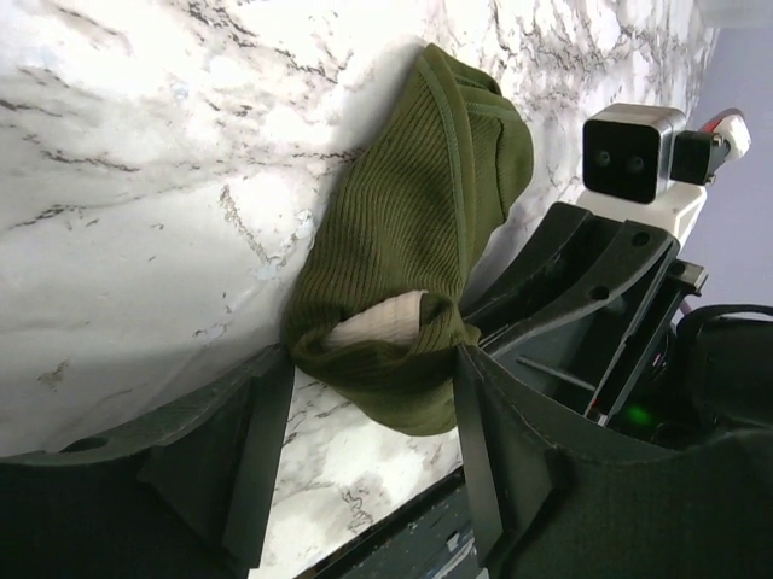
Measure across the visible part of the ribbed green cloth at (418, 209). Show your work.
True size ≈ 12.8 cm
Opposite edges: (358, 406), (463, 65)
Apparent size = sqrt((463 - 358)^2 + (406 - 65)^2) = 357 px
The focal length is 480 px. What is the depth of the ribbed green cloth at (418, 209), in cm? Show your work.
Depth = focal length * true size / apparent size = 480 * 12.8 / 357 = 17.2 cm
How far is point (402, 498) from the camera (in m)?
0.26
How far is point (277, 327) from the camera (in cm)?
14.9
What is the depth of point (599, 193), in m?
0.25
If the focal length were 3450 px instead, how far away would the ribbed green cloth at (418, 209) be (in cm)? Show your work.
Depth = focal length * true size / apparent size = 3450 * 12.8 / 357 = 123.7 cm
